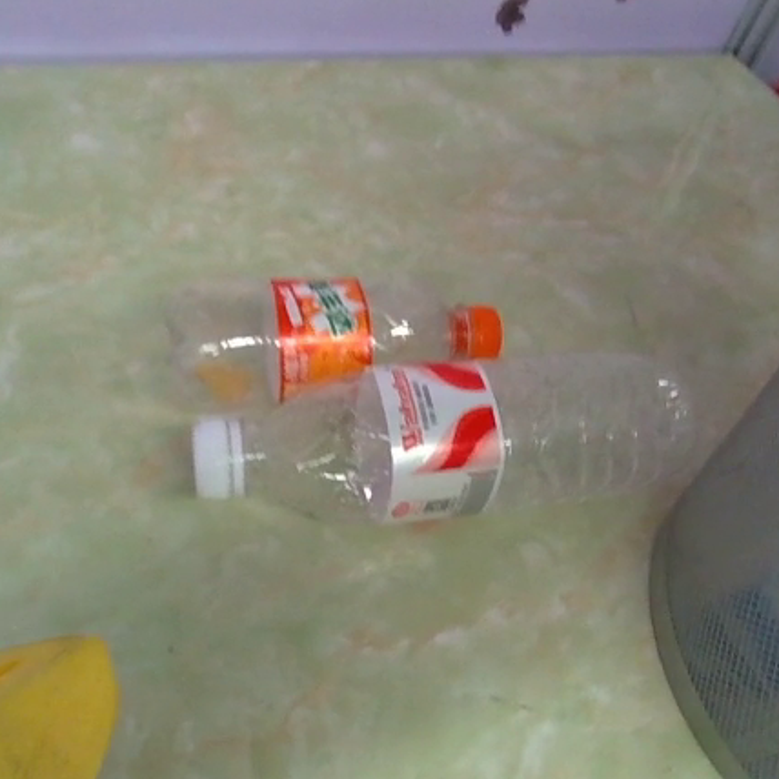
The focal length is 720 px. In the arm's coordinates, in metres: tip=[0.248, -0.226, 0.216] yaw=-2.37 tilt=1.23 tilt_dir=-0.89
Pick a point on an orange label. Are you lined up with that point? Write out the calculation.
Orange label: pixel (323, 324)
Spot straight below the gripper: below the picture
Offset right in the picture ≈ -0.032 m
Offset up in the picture ≈ 0.191 m
Picture right, in the arm's axes = (cos(yaw), sin(yaw)) = (cos(-2.37), sin(-2.37)) = (-0.717, -0.697)
Picture up, in the arm's axes = (-sin(yaw), cos(yaw)) = (0.697, -0.717)
Move = offset right × picture right + offset up × picture up = -0.032 × (-0.717, -0.697) + 0.191 × (0.697, -0.717) = (0.156, -0.115) m
Target = tip + move = (0.248, -0.226) + (0.156, -0.115) = (0.404, -0.341) m
Length of the move = √(0.156² + (-0.115)²) = 0.194 m
Lined up (within 0.02 m)? 0.194 ≥ 0.02, so no
